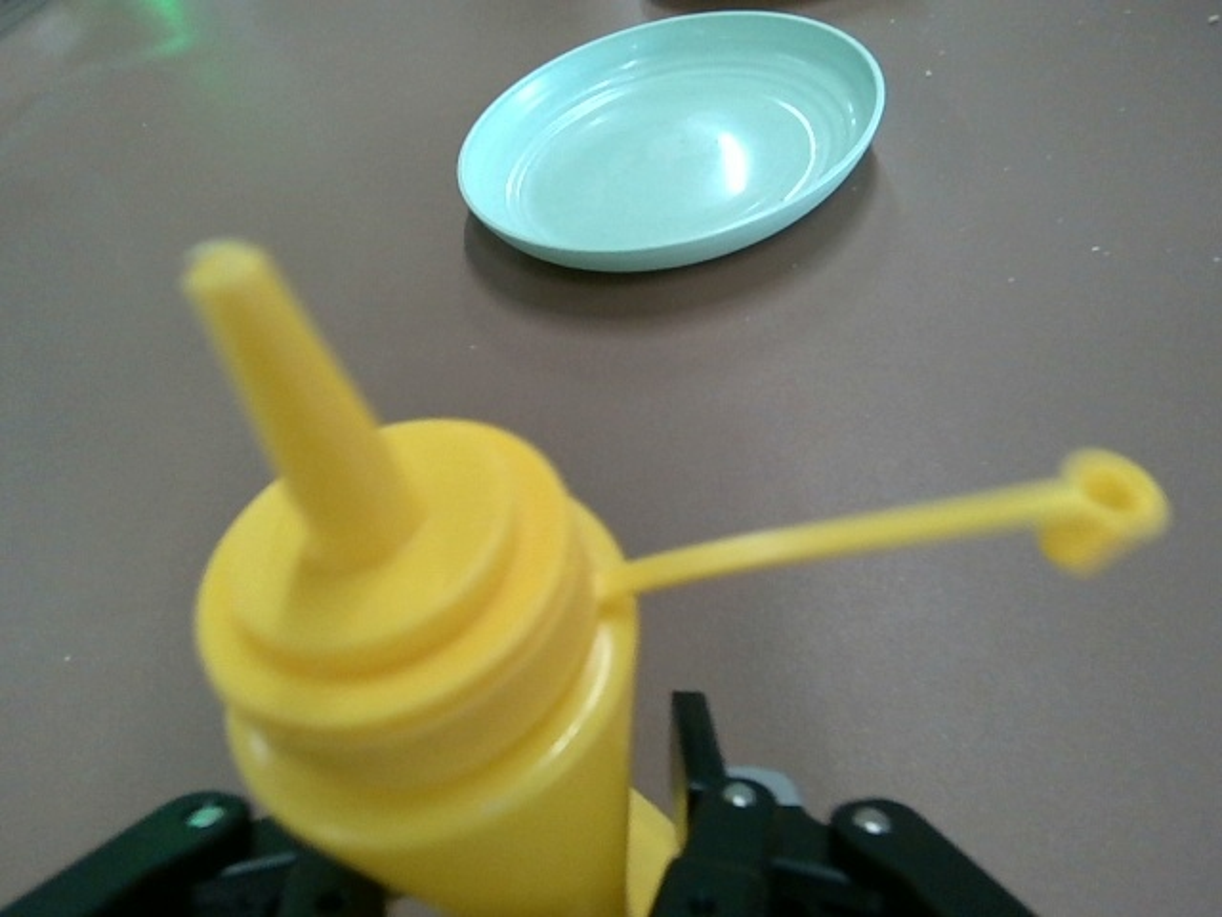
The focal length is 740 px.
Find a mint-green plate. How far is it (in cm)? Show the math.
Pixel: (673, 142)
Edges: (465, 197), (882, 87)
Size in the image = √((882 − 465)² + (197 − 87)²) = 431 px
True size ≈ 19.3 cm
Depth = focal length × true size ÷ size in the image = 740 × 19.3 ÷ 431 = 33.1 cm
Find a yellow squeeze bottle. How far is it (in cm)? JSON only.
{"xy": [417, 619], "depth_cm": 6.9}
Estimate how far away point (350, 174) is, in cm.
43.0
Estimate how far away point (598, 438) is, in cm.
26.8
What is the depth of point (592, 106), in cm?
39.8
